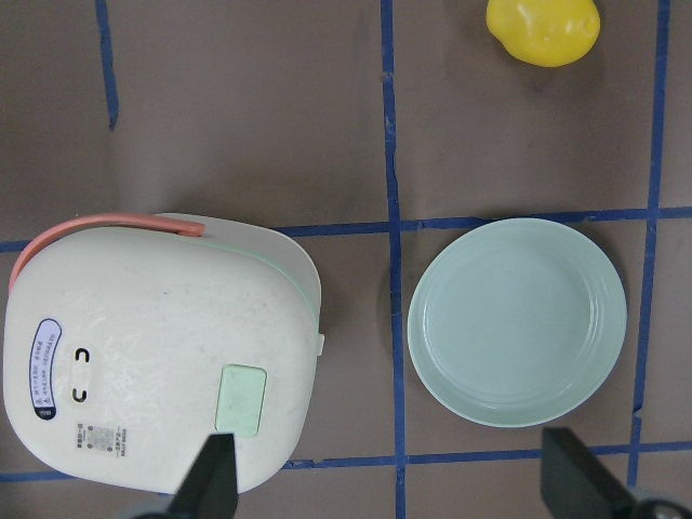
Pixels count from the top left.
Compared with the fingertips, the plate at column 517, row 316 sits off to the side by 14.6 cm to the right.
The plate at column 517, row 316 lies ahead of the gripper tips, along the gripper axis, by 30.8 cm.
